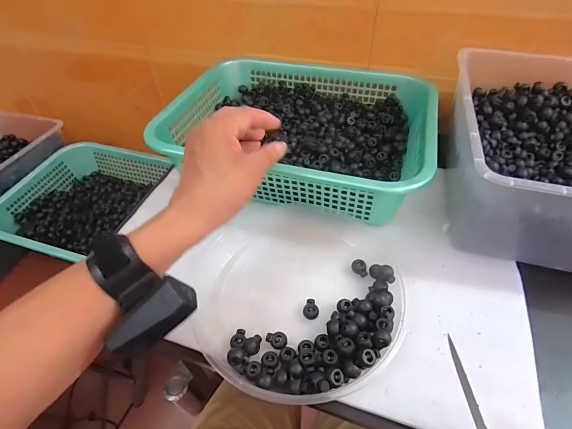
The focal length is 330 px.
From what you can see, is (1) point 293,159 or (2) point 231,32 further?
(2) point 231,32

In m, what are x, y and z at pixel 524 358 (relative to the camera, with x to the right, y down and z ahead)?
(0.237, 0.142, 0.330)

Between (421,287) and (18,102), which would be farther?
(18,102)

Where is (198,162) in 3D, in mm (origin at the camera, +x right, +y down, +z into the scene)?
(-73, -43, 280)

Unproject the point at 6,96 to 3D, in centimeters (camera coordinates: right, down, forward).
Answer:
(-82.9, -35.0, 98.7)

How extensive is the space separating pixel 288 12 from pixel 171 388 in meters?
0.890

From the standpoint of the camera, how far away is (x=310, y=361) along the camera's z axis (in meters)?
0.323

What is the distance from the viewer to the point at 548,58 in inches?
18.32

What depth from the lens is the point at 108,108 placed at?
1127 millimetres

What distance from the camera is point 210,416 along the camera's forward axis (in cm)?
49.2

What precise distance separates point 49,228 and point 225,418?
531 millimetres

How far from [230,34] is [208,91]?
14.3 cm

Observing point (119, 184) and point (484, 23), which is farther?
point (119, 184)

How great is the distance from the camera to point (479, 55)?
0.485 meters

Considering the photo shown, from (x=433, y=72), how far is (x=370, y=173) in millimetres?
274

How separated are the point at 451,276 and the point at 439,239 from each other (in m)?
0.058

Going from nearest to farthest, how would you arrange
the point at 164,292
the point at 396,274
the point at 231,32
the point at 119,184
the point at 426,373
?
the point at 164,292 < the point at 426,373 < the point at 396,274 < the point at 231,32 < the point at 119,184

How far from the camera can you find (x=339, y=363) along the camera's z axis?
32.2 centimetres

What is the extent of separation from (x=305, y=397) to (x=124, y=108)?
3.737 feet

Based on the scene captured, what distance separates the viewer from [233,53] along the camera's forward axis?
0.675m

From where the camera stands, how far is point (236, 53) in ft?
2.208

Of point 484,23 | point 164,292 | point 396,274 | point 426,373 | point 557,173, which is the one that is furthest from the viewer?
point 484,23

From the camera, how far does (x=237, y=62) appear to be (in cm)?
59.8
